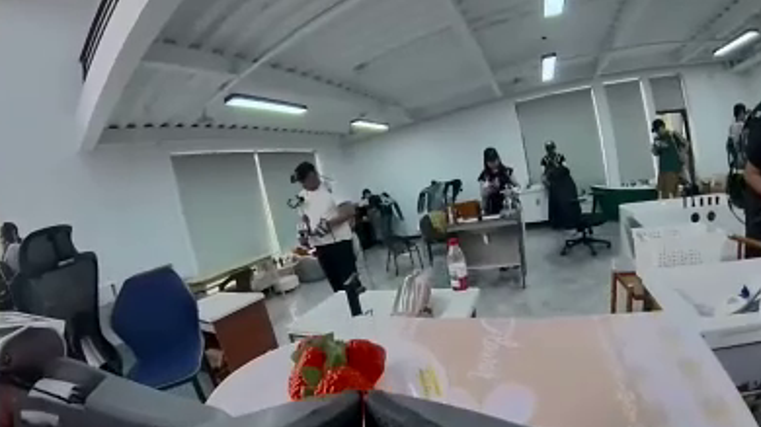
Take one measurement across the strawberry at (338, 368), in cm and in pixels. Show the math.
Actual size ≈ 5.8 cm
Opposite edges: (291, 368), (385, 368)
Size in the image = 385 - 291 = 94 px
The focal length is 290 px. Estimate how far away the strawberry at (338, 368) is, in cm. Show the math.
Depth = focal length × actual size / size in the image = 290 × 5.8 / 94 = 17.9 cm
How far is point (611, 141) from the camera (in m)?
4.092
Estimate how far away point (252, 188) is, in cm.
469.6
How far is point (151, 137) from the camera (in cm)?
338.2
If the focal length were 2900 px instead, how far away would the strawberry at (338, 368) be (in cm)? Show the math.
Depth = focal length × actual size / size in the image = 2900 × 5.8 / 94 = 178.9 cm
